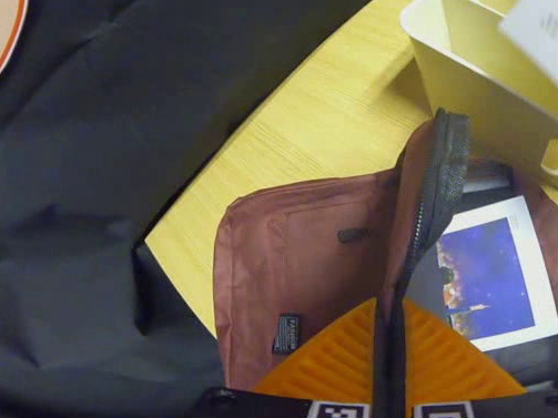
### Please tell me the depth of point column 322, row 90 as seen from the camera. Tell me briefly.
The camera is 0.557 meters from point column 322, row 90.

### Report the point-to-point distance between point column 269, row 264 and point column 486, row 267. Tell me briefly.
They're about 0.228 meters apart.

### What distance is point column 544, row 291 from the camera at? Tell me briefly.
Roughly 0.258 meters.

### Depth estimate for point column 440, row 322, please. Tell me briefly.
Roughly 0.119 meters from the viewpoint.

